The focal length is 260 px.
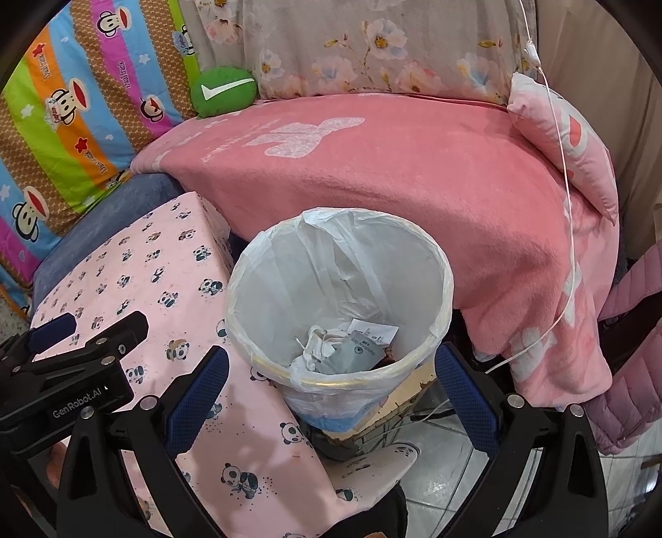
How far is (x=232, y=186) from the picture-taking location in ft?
1.707

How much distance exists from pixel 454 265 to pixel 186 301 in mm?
373

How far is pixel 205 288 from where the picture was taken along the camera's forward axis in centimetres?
29.8

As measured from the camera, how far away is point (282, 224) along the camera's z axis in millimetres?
334

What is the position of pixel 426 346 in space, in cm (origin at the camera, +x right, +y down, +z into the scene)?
(7.9, 5.7, 20.0)

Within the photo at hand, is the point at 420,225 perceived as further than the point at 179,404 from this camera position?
Yes

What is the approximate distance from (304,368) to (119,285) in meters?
0.356

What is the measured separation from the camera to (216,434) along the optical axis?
7.13 inches

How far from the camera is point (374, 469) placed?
8.80 inches

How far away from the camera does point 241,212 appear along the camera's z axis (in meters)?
0.570

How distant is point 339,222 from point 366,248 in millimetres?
57

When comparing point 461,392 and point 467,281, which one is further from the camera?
point 467,281

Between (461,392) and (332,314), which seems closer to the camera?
(461,392)

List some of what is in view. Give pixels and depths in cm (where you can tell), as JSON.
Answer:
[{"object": "white-lined waste bin", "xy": [339, 298], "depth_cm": 46.0}, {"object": "pink panda-print cloth", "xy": [137, 269], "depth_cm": 35.1}, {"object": "pink pillow", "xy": [567, 140]}, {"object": "pink quilted jacket", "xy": [636, 387]}, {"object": "pink blanket", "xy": [393, 174], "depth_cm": 35.6}, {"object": "white cord", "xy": [567, 198]}]

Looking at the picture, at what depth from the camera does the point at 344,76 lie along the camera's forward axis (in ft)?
2.592

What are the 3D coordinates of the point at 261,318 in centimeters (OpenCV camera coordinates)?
(-9.0, 4.9, 31.5)

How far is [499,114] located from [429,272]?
70.4cm

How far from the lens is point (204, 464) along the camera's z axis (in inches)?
6.34
